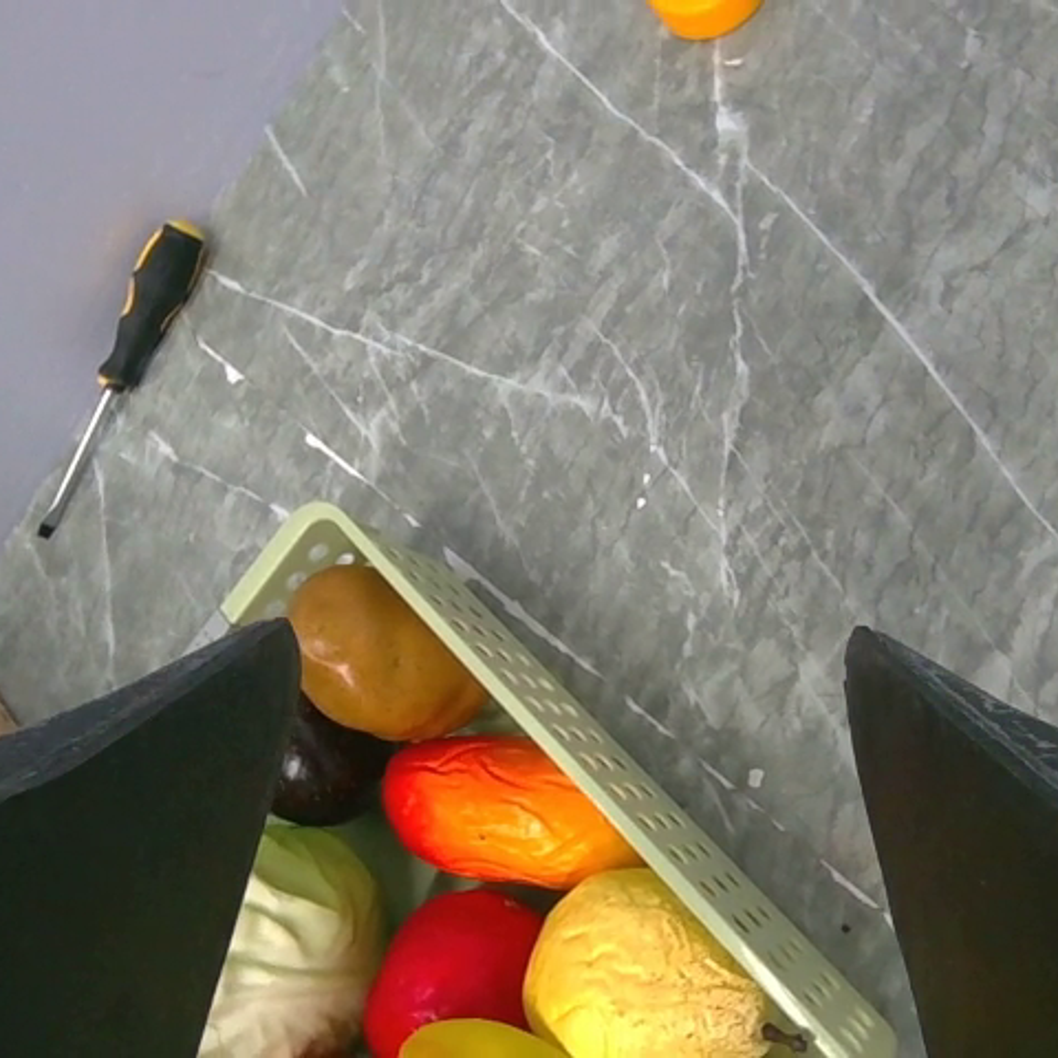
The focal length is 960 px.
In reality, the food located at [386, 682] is 2 inches wide.
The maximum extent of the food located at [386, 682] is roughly 3 inches.
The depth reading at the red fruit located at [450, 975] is 13 inches.
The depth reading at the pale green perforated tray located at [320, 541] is 15 inches.
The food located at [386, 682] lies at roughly 14 inches from the camera.
